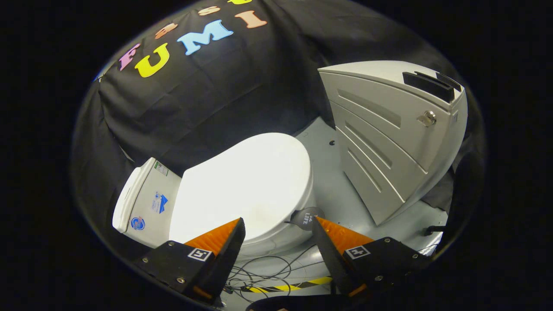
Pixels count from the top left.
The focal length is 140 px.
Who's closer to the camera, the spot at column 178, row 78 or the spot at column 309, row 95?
the spot at column 178, row 78
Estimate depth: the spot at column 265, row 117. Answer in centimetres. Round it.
103 centimetres
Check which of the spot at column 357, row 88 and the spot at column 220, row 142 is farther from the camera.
the spot at column 220, row 142
